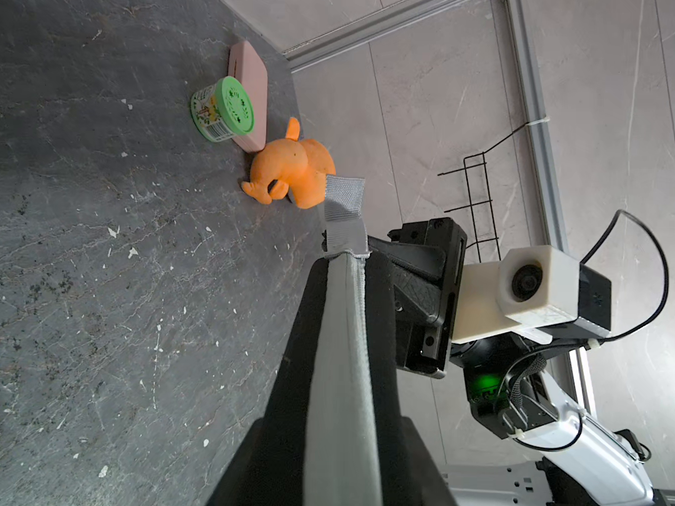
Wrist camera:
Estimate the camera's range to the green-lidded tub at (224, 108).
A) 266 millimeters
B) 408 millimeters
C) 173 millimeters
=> B) 408 millimeters
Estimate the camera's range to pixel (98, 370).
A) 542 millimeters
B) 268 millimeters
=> B) 268 millimeters
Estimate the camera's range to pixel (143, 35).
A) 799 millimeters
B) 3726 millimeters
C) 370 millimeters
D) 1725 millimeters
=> C) 370 millimeters
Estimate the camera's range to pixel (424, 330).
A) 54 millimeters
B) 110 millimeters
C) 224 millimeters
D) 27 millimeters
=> C) 224 millimeters
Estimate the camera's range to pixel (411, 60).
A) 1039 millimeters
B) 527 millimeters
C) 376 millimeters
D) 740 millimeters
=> D) 740 millimeters
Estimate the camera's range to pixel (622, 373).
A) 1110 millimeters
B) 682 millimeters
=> B) 682 millimeters
